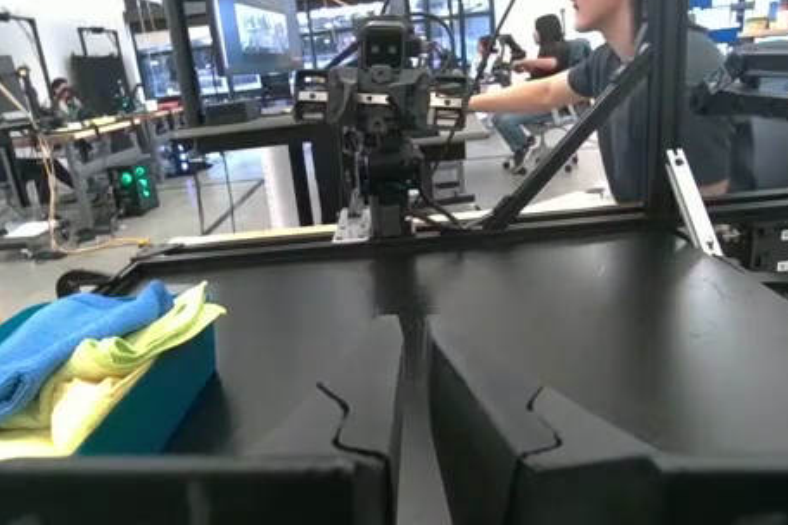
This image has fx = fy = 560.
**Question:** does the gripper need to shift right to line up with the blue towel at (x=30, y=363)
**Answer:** no

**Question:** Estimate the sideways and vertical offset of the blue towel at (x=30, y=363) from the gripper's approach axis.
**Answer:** left 21.0 cm, down 12.4 cm

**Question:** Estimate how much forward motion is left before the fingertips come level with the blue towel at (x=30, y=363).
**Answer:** approx. 19.2 cm

